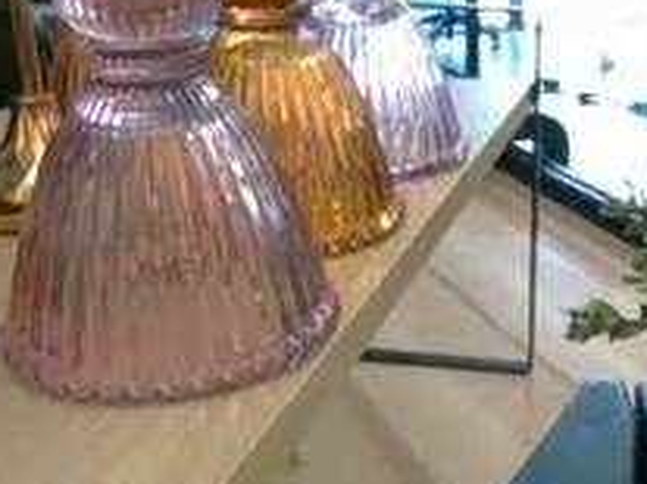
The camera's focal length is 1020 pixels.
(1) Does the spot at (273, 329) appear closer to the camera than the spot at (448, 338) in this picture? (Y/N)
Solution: Y
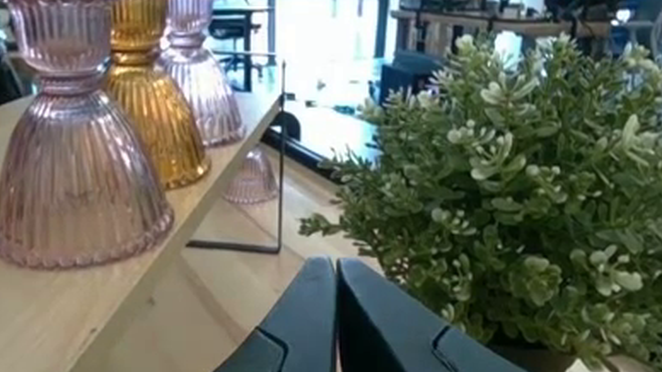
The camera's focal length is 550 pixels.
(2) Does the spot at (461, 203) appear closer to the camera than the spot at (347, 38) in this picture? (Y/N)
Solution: Y
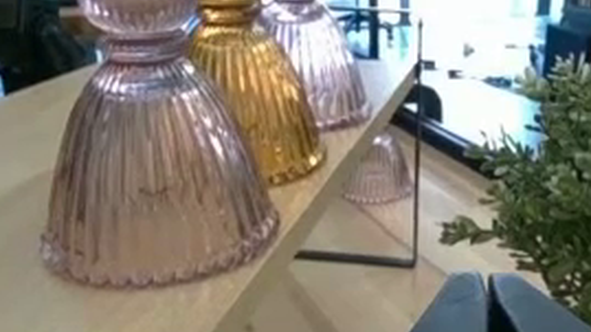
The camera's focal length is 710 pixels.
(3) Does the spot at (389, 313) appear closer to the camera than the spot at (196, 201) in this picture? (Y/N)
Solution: N
